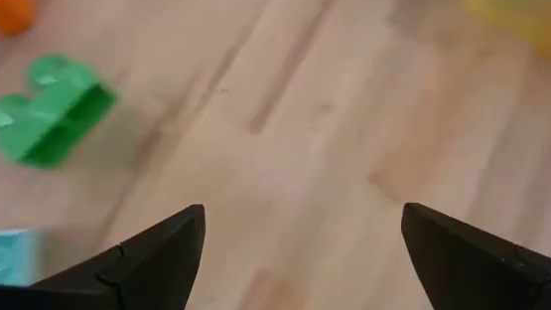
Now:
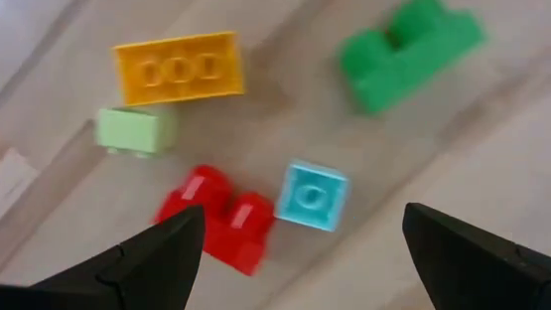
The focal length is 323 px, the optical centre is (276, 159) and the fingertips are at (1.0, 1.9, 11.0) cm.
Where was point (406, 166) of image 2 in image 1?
[109, 199]
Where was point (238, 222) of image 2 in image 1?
out of view
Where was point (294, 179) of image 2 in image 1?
out of view
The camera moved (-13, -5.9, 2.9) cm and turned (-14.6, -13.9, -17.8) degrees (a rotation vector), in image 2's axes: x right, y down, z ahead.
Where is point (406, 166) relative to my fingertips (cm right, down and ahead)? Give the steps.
Match in image 1: (109, 199)
Lens distortion: small
With the camera's turn undone = (109, 199) rotated by (14.6, 13.9, 17.8) degrees = (204, 79)
Disparity in x = 204 − 406 = -202 px
Pixels from centre = 204 − 276 = -72 px
Depth = (focal length × move right − pixels from centre × move ahead) ÷ disparity = (323 × (-13) − (-72) × 2.9) ÷ (-202) = (-4199 − (-208.8)) ÷ (-202) = -3990.2 ÷ (-202) = 19.8 cm
Right of the camera = (x − centre x) × depth ÷ focal length = (406 − 276) × 19.8 ÷ 323 = 8.0 cm
Down from the camera = (y − centre y) × depth ÷ focal length = (166 − 159) × 19.8 ÷ 323 = 0.4 cm
Offset = (right, down, depth) − fingertips = (8.0, 0.4, 19.8) − (1.0, 1.9, 11.0) = (7.0, -1.5, 8.8) cm
If I closed now, would that point be between the fingertips? no
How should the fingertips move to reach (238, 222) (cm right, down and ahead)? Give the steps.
Match in image 1: out of view, so can't triangulate
Depth ≈ 18.0 cm
Right of the camera = (x − centre x) × depth ÷ focal length = (238 − 276) × 18.0 ÷ 323 = -2.1 cm
Down from the camera = (y − centre y) × depth ÷ focal length = (222 − 159) × 18.0 ÷ 323 = 3.5 cm
Offset = (right, down, depth) − fingertips = (-2.1, 3.5, 18.0) − (1.0, 1.9, 11.0) = (-3.1, 1.6, 7.0) cm
If I closed now, would that point be between the fingertips? no
